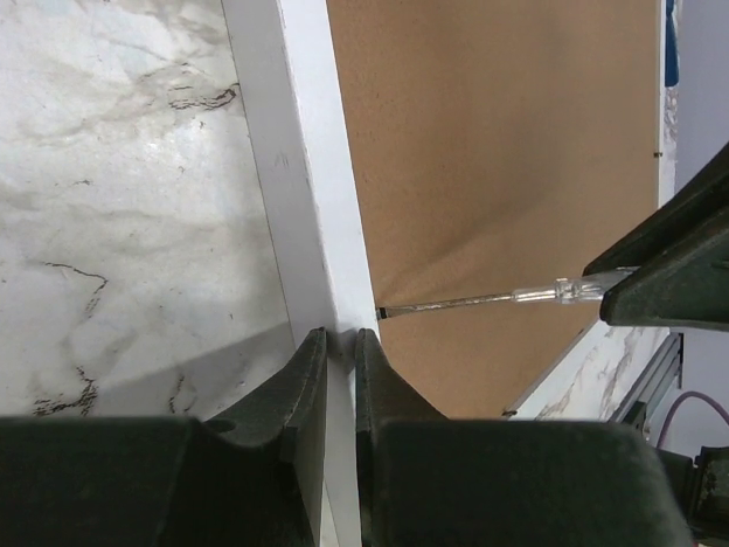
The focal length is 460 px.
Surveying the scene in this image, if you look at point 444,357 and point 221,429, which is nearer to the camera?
point 221,429

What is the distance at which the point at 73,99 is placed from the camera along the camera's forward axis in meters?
0.11

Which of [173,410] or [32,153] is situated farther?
[173,410]

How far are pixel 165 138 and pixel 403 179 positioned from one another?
3.69 inches

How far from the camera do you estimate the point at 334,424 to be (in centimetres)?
15.8

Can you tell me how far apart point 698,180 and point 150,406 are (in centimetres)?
19.4

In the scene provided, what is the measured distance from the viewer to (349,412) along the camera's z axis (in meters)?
0.15

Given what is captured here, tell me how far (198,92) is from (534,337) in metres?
0.24

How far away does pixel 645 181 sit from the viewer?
44.7cm

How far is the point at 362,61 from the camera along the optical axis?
167 millimetres

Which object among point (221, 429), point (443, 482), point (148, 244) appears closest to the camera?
point (443, 482)

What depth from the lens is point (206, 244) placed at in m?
0.14

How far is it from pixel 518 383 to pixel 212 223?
219 mm

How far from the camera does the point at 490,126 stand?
9.21 inches

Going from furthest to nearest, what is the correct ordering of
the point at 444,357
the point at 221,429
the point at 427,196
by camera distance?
1. the point at 444,357
2. the point at 427,196
3. the point at 221,429

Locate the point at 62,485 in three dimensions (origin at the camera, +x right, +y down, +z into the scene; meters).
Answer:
(-0.020, 0.014, 0.030)

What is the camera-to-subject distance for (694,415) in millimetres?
694

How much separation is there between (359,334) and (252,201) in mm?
54

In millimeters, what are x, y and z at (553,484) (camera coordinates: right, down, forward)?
(13, 14, 30)

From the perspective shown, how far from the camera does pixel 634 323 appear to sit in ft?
0.52

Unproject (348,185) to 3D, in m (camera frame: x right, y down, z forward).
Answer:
(-0.005, -0.027, 0.143)

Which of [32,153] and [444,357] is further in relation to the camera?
[444,357]

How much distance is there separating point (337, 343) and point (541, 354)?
0.21 metres
